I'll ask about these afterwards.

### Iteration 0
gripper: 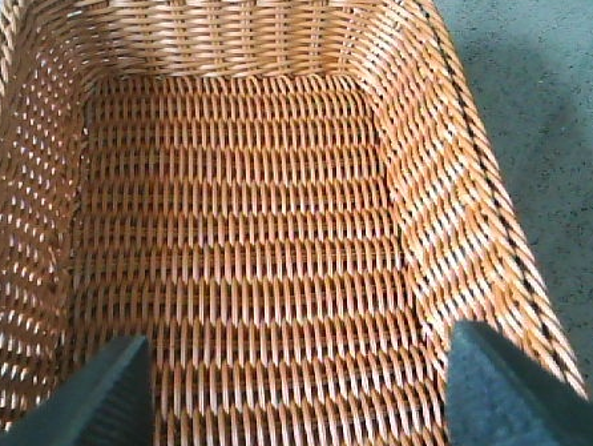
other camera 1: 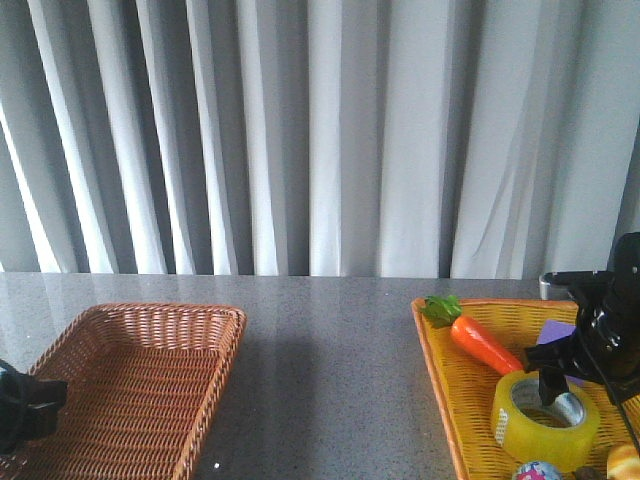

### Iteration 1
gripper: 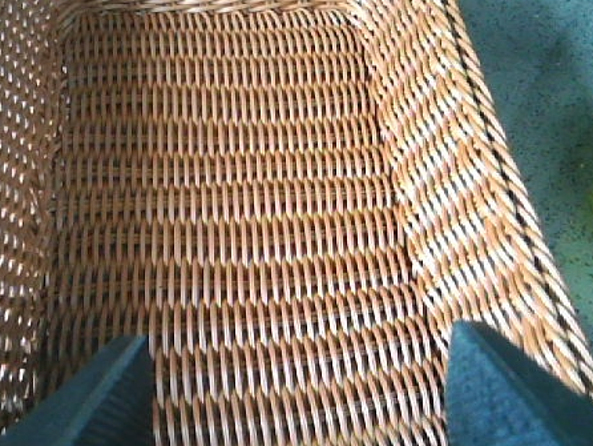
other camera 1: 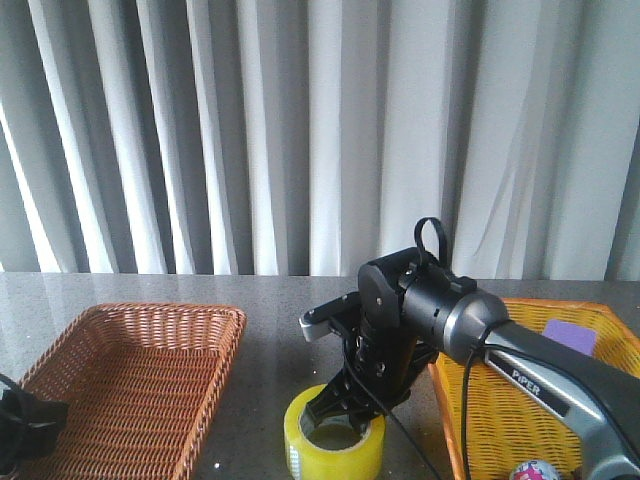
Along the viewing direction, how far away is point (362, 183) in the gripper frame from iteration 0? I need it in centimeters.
36.9 cm

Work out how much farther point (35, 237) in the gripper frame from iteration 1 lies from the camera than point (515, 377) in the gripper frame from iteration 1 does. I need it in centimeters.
21.6 cm

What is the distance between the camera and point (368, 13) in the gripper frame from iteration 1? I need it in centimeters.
38.4 cm

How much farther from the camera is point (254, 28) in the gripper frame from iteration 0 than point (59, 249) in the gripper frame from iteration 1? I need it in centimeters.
9.5 cm

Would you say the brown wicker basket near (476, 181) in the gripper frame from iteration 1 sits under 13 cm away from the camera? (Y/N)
N

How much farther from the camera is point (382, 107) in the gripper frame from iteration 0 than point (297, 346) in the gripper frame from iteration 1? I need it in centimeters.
10.3 cm

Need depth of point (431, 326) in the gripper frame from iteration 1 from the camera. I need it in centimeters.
29.6 cm

